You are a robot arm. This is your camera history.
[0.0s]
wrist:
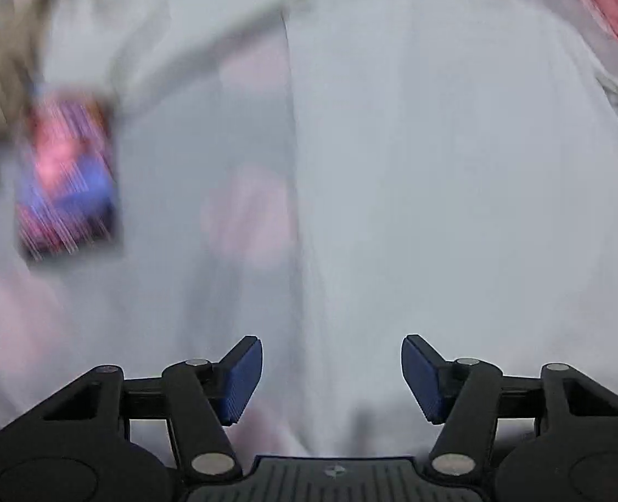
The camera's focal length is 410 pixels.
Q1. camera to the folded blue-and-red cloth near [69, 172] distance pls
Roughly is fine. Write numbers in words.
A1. ten inches

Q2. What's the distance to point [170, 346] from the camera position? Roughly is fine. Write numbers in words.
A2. nine inches

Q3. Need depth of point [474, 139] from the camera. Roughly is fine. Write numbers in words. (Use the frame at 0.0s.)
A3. fourteen inches

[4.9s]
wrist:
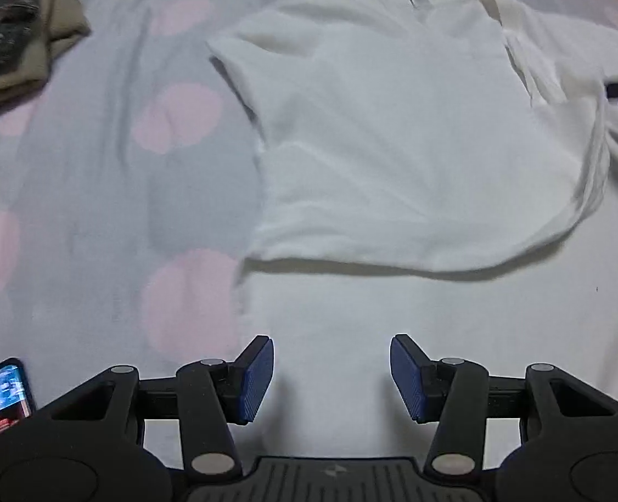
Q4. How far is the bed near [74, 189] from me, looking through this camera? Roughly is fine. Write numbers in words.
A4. ten inches

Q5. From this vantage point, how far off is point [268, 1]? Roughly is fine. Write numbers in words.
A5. fourteen inches

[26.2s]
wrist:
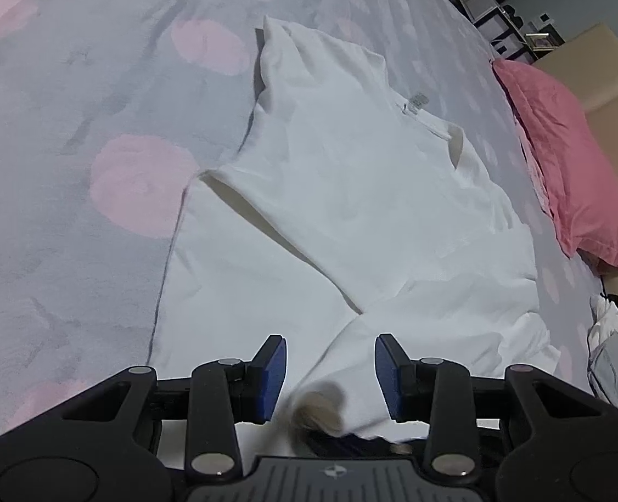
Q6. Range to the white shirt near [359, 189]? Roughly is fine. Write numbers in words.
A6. fourteen inches

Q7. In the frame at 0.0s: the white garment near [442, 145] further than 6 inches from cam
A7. yes

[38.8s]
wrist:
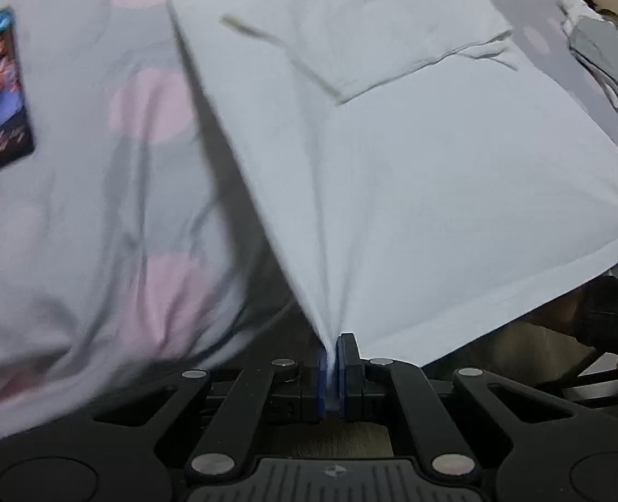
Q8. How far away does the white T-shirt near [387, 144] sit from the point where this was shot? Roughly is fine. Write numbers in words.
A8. twelve inches

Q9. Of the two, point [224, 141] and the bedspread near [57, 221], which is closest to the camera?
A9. the bedspread near [57, 221]

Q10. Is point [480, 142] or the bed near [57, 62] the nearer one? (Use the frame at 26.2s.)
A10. the bed near [57, 62]

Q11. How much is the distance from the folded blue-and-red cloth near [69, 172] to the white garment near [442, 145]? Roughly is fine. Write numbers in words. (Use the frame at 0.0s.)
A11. twelve inches

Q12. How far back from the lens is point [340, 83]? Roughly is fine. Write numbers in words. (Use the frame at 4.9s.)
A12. twelve inches

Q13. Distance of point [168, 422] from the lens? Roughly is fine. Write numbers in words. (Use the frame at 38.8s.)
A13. three inches

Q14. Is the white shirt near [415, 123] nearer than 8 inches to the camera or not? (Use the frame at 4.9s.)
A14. no

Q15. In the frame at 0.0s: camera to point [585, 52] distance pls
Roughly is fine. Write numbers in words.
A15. twenty inches

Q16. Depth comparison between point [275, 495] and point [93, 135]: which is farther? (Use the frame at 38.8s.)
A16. point [93, 135]

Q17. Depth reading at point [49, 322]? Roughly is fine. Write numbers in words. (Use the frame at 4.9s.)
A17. nine inches

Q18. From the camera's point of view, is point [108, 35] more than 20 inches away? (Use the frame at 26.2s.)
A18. no

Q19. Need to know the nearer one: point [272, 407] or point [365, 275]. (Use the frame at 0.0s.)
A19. point [272, 407]

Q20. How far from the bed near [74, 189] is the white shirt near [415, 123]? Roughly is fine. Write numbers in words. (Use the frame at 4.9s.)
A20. ten inches

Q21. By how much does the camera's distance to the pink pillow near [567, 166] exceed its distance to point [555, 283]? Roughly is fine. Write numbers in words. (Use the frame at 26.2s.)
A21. eight inches

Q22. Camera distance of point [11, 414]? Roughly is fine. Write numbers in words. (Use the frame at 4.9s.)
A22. eight inches

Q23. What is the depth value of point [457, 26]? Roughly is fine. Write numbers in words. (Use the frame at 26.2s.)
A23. forty-four inches

